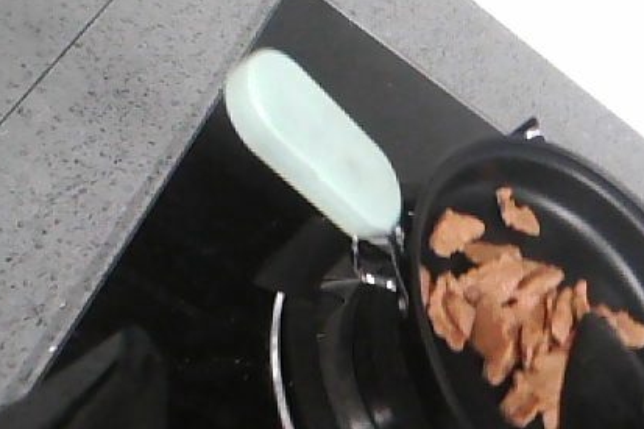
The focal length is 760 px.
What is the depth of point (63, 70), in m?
0.313
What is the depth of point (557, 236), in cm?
33.9
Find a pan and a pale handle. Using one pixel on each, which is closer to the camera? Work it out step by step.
Pan: pixel (599, 236), depth ~ 34.8 cm
Pale handle: pixel (284, 116), depth ~ 20.2 cm
Compare the depths: 20.2 < 34.8
Closer to the camera: pale handle
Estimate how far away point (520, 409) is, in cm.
26.6
